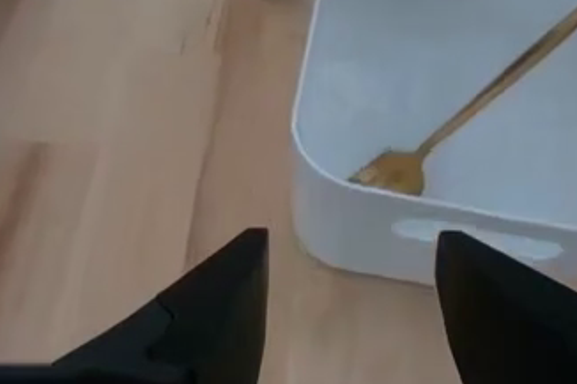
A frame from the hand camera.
Relative to the gripper, how far over to the left or right is the gold utensil at (395, 172)? Measure in m. Digits only. Count left as positive.
Answer: -0.030
Am I, at my fingertips, closer than 0.51 m to the white tray at (438, 6)? Write 1 for yes and 0 for no.
Answer: 1
Camera-to-gold utensil at (395, 172) range? Measure in m. Digits only.
Answer: 0.272
